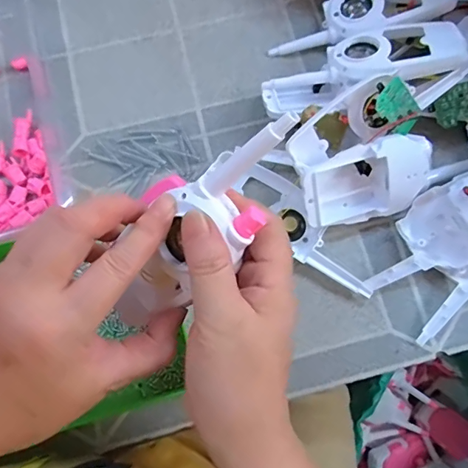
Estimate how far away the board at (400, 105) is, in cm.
35.2
